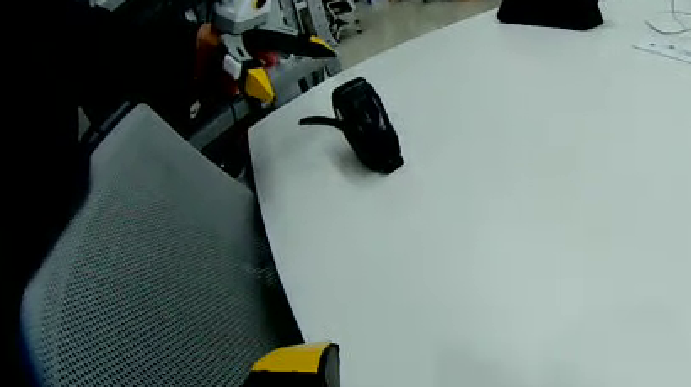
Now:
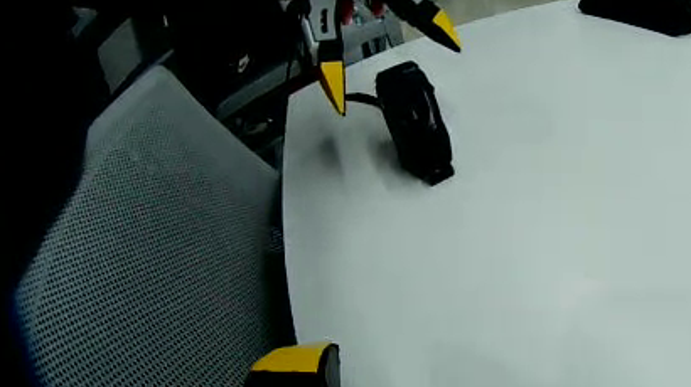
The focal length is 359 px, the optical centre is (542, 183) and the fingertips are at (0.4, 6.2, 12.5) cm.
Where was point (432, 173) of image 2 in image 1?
[386, 164]
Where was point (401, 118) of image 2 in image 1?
[357, 124]
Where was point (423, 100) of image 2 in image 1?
[373, 105]
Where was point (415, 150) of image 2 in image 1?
[369, 148]
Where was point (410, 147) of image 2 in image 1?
[367, 146]
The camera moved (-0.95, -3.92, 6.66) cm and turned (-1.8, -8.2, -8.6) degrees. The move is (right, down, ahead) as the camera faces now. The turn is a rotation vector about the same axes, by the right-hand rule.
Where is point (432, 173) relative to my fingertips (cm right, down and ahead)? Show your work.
In image 1: (386, 164)
Lens distortion: too large to triangulate
Estimated depth ≈ 28.9 cm
Right of the camera ≈ -9.1 cm
Down from the camera ≈ -0.9 cm
Offset = (right, down, depth) - fingertips = (-9.1, -0.9, 28.9) - (0.4, 6.2, 12.5) = (-9.5, -7.1, 16.4) cm
Is that point where the fingertips would close? no
